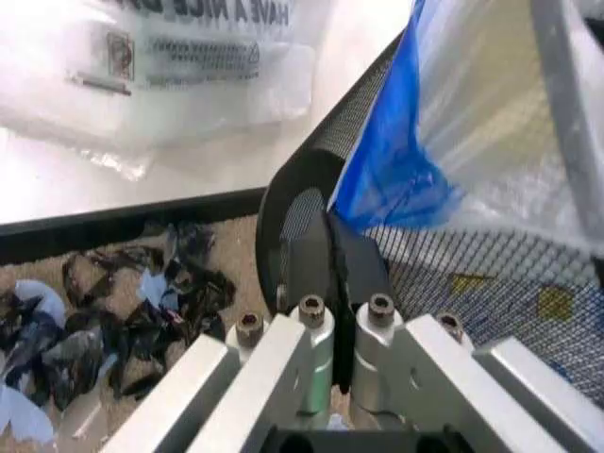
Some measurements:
Prompt: Estimate how far from the lens the surface at (122, 100) is.
[a] 12.1 cm [b] 22.7 cm [c] 6.4 cm
Response: b

Prompt: When you look at this picture and think about how far things are from the camera, which would you say is nearer, the surface at (231, 253) or the surface at (16, 371)?
[a] the surface at (231, 253) [b] the surface at (16, 371)
Response: b

Prompt: Quick one: the surface at (119, 149) nearer the lens than the surface at (50, 382)?
[a] No [b] Yes
Response: b

Prompt: So how far away from us is the surface at (83, 209) in this picture?
[a] 37.3 cm [b] 24.1 cm
Response: a

Prompt: Looking at this photo, what's the depth of the surface at (172, 309)?
[a] 8.9 cm [b] 89.9 cm [c] 19.3 cm [d] 41.7 cm
Response: d

Prompt: Work out how far the surface at (172, 309) is from the surface at (122, 100).
[a] 36.1 cm [b] 24.8 cm [c] 17.0 cm [d] 11.7 cm
Response: b

